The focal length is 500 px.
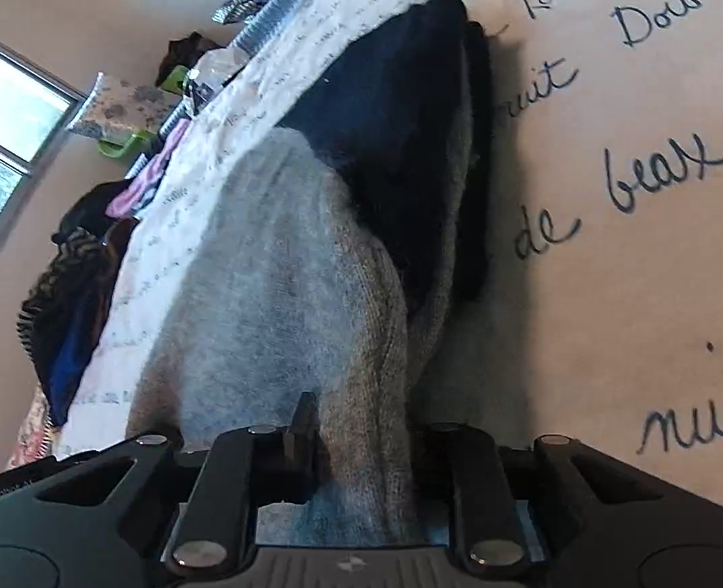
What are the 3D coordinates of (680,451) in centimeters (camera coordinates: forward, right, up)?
(9.0, 7.0, -3.4)

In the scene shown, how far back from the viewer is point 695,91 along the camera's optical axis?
0.393 ft

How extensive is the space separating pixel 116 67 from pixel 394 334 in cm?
311.3

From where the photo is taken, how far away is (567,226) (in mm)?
142

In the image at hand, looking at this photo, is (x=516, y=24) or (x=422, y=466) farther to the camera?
(x=516, y=24)

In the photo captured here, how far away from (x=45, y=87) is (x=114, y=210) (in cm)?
182.9

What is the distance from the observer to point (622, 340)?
0.114 metres

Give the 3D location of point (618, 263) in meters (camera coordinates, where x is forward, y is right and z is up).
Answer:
(0.123, 0.069, 0.008)

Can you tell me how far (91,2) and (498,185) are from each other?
322.0cm

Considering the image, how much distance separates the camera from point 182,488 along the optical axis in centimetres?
8.4

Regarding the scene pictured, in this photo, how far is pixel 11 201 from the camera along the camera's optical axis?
196.7cm

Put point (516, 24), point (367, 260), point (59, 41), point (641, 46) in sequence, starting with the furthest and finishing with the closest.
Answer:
point (59, 41) → point (516, 24) → point (641, 46) → point (367, 260)

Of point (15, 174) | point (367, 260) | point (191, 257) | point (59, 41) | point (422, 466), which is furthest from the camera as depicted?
point (59, 41)

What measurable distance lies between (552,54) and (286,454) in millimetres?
179

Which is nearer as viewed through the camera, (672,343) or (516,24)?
(672,343)

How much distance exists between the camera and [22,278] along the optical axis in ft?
6.301

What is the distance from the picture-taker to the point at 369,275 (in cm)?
11.1

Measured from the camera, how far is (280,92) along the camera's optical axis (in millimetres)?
457

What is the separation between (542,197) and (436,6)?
102 mm

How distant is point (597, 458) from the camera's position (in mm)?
80

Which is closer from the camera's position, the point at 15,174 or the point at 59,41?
the point at 15,174

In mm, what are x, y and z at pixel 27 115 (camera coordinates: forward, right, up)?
(2133, -1766, 943)

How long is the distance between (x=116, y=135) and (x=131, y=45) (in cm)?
93.1
